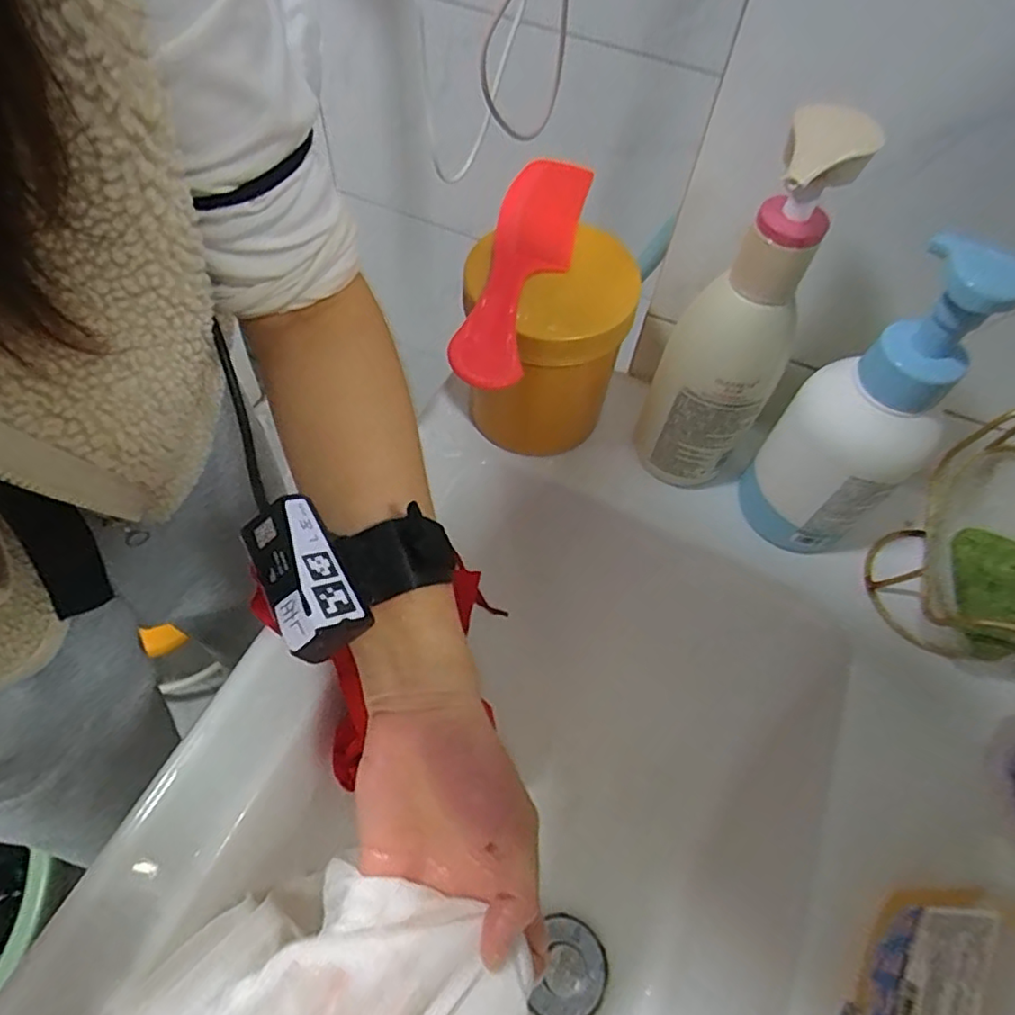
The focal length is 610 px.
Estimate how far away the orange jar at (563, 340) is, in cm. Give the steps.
Endpoints: (579, 225), (579, 444)
True span ≈ 15.5 cm
Span in pixels = 444 - 225 = 219 px
Depth = focal length · true span / span in pixels = 610 · 15.5 / 219 = 43.2 cm
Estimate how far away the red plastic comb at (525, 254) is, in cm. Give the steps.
Endpoints: (564, 162), (479, 389)
True span ≈ 15.2 cm
Span in pixels = √((564 - 479)² + (389 - 162)²) = 242 px
Depth = focal length · true span / span in pixels = 610 · 15.2 / 242 = 38.3 cm
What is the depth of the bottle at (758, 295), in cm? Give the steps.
Endpoints: (851, 107), (663, 483)
True span ≈ 25.3 cm
Span in pixels = √((851 - 663)² + (483 - 107)²) = 420 px
Depth = focal length · true span / span in pixels = 610 · 25.3 / 420 = 36.7 cm
